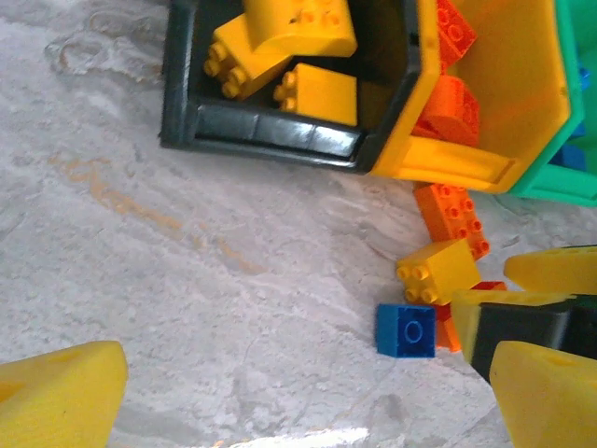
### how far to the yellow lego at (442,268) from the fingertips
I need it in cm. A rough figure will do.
About 17 cm

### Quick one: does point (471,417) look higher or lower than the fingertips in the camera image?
Lower

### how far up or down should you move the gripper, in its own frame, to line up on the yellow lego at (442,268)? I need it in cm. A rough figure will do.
5 cm down

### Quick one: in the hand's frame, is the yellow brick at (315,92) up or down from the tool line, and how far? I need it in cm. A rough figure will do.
5 cm up

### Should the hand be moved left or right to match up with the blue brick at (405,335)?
Right

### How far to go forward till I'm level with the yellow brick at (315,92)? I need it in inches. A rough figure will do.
About 6 in

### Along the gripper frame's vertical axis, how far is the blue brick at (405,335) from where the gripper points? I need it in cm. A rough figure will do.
9 cm down

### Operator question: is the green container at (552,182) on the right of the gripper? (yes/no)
Yes

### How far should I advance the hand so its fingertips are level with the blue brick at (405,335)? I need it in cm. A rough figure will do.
About 11 cm

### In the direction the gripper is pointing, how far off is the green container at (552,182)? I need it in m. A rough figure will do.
About 0.20 m

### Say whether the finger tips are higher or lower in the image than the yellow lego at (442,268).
Lower

